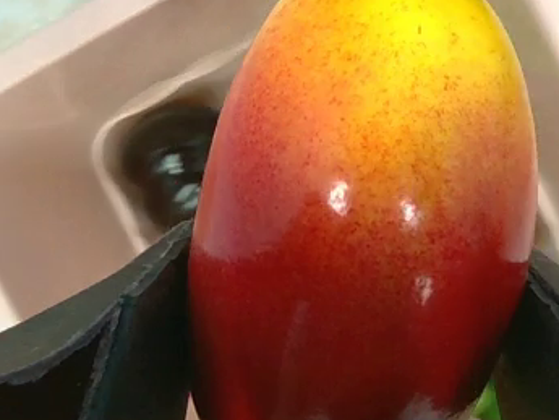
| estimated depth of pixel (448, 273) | 91 mm. |
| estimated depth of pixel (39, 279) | 246 mm. |
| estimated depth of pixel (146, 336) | 106 mm. |
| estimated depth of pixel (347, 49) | 89 mm. |
